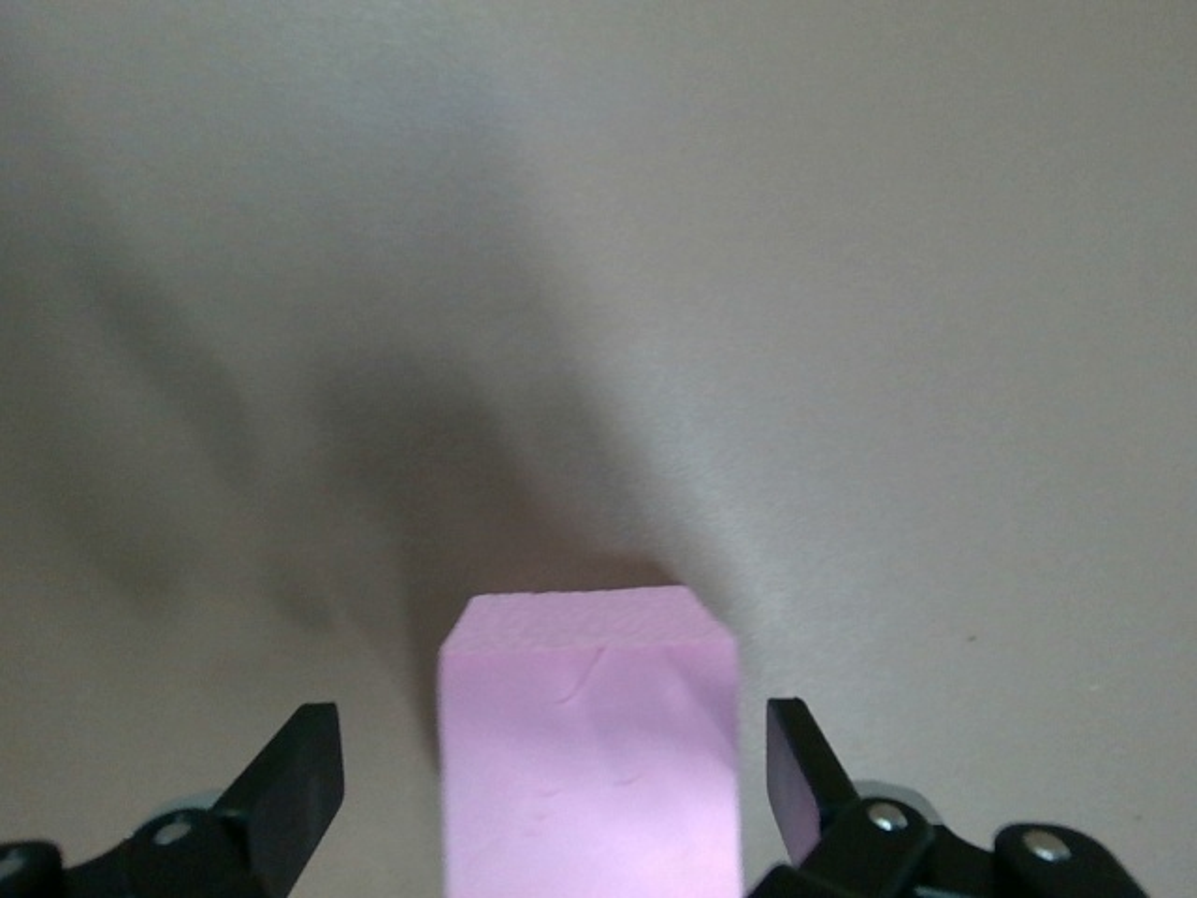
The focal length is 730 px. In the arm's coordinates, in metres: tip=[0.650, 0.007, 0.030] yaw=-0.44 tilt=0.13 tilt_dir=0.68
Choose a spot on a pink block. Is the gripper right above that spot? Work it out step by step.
Pink block: pixel (588, 702)
Where the gripper would land: (555, 715)
Gap right in the picture: about 0.006 m
Gap up in the picture: about 0.011 m
Picture right, in the arm's axes = (cos(yaw), sin(yaw)) = (cos(-0.44), sin(-0.44)) = (0.905, -0.426)
Picture up, in the arm's axes = (-sin(yaw), cos(yaw)) = (0.426, 0.905)
Move = gap right * picture right + gap up * picture up = 0.006 * (0.905, -0.426) + 0.011 * (0.426, 0.905) = (0.010, 0.007) m
New position = tip + move = (0.650, 0.007) + (0.010, 0.007) = (0.660, 0.014) m
Length of the move = sqrt(0.010^2 + 0.007^2) = 0.012 m
Lined up (within 0.02 m)? 0.012 < 0.02, so yes
